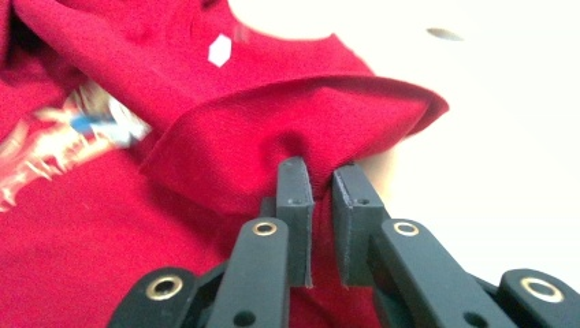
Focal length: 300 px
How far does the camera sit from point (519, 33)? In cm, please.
30
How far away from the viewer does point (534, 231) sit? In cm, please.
17
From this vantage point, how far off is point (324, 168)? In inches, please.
4
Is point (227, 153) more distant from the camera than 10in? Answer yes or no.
no
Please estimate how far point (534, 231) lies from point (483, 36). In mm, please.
215
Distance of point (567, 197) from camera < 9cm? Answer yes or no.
no
